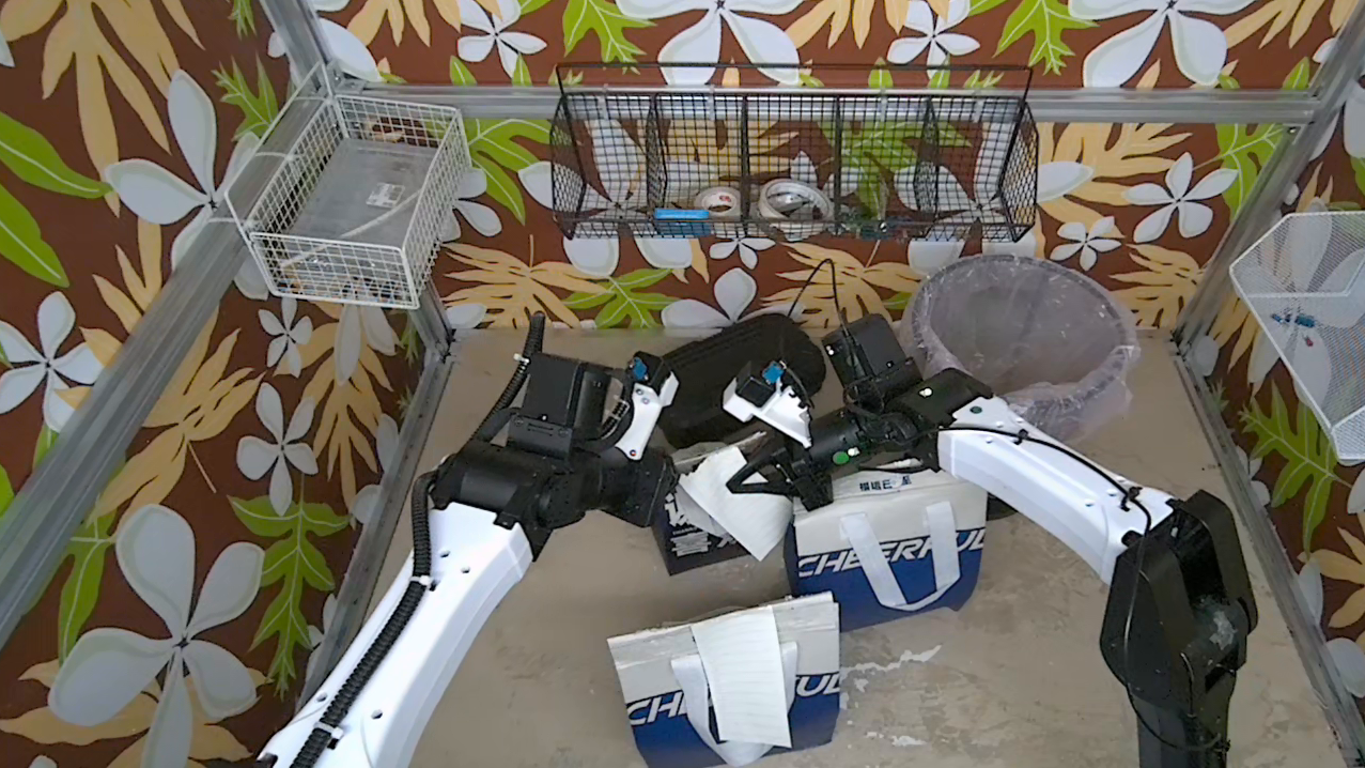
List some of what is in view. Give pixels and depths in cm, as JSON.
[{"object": "black wire basket", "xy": [658, 150], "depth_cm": 98.1}, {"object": "front white receipt", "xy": [741, 656], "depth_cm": 67.8}, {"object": "blue item in black basket", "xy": [670, 220], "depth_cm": 91.0}, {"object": "tape roll in basket", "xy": [795, 205], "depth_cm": 99.2}]
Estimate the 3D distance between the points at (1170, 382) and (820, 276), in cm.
55.6
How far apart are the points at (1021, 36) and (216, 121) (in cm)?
85.8
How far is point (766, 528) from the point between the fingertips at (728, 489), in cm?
6.1
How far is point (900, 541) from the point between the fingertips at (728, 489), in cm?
18.3
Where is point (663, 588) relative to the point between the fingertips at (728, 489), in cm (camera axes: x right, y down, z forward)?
-8.8, 13.6, 15.0
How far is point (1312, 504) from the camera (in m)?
0.988
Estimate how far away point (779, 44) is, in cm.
90.7
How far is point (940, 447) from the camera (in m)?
0.648
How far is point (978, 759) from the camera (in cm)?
83.8
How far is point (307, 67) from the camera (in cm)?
87.8
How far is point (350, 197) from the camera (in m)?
0.869
